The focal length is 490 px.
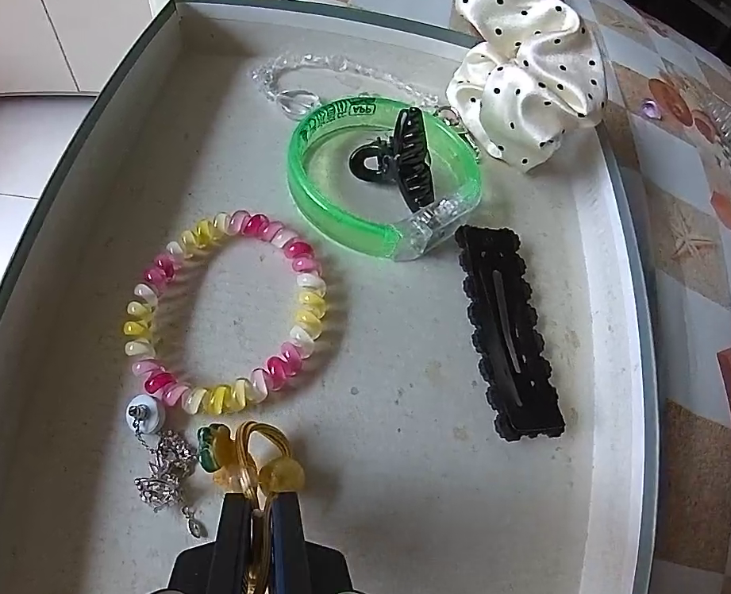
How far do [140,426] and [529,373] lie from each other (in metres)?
0.129

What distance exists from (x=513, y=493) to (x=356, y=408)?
0.201ft

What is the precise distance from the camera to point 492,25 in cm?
17.0

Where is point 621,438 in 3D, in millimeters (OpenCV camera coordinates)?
(94, 45, 153)

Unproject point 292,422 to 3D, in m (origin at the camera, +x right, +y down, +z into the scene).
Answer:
(-0.022, 0.038, 0.147)

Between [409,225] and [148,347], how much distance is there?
96mm

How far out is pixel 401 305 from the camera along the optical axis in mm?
172

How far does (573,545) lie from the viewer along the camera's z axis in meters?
0.147

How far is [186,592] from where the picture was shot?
0.242ft

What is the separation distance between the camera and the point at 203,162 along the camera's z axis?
7.42 inches

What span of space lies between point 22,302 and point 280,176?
0.108 metres

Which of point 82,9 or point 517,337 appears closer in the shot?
point 517,337

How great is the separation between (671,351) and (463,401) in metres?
0.116

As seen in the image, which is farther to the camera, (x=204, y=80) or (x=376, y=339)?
(x=204, y=80)

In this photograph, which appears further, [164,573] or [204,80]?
[204,80]

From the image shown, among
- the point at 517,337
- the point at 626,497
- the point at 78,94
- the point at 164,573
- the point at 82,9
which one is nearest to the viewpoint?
the point at 164,573

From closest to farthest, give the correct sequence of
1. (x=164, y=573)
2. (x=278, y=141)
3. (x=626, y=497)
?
(x=164, y=573) < (x=626, y=497) < (x=278, y=141)

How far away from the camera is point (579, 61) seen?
0.167 m

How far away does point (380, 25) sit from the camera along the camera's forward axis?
0.216m

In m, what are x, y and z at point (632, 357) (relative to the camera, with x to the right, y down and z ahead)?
(0.098, 0.017, 0.159)

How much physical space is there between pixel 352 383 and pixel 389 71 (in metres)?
0.164

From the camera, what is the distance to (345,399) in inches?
6.03

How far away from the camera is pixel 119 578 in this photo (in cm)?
11.5
